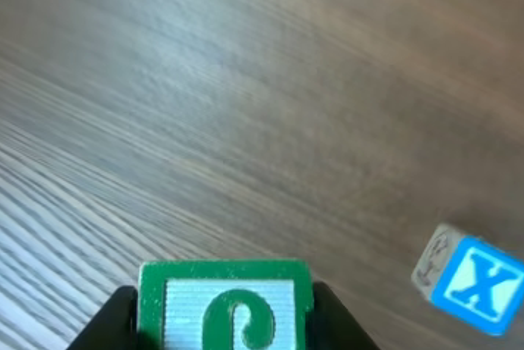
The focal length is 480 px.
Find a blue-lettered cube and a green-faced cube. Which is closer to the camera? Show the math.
Blue-lettered cube: at (473, 280), depth ≈ 17.6 cm
Green-faced cube: at (225, 309), depth ≈ 8.6 cm
Comparison: 8.6 < 17.6
Closer: green-faced cube
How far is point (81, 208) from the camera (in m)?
0.236
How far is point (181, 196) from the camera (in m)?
0.227
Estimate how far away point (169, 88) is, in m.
0.227
